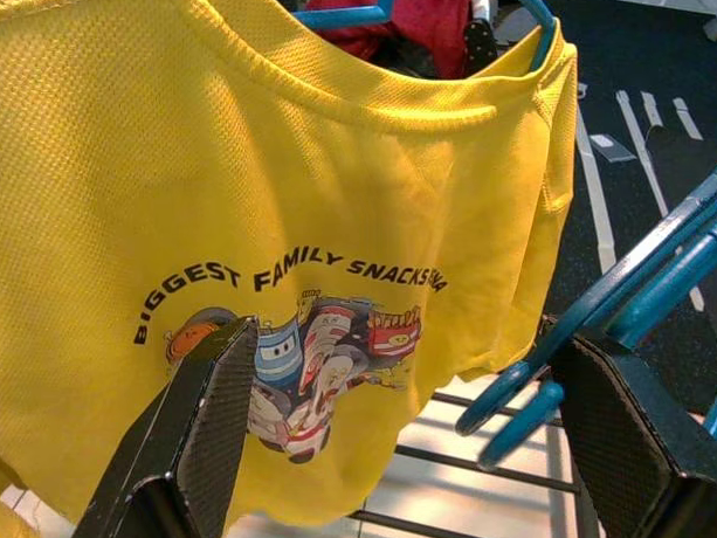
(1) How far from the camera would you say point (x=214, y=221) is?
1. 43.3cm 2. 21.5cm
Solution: 2.
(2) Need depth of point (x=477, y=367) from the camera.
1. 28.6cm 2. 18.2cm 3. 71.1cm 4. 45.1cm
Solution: 4.
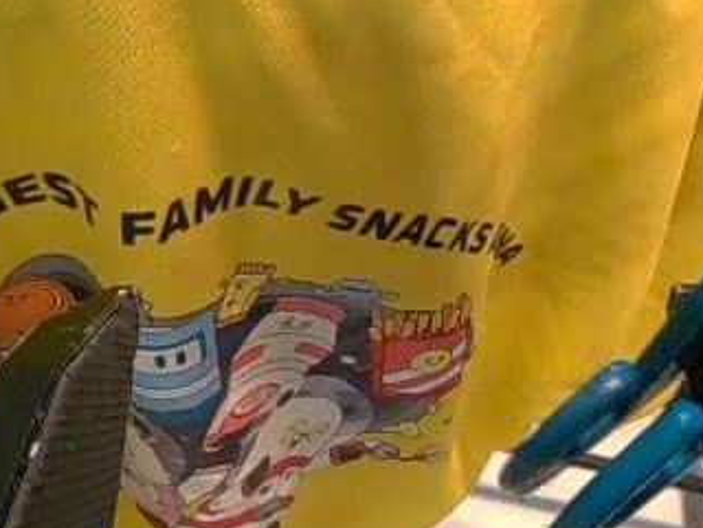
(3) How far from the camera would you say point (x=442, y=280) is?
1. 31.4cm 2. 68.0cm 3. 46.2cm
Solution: 1.
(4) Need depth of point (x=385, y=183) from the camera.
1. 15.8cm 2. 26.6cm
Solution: 2.
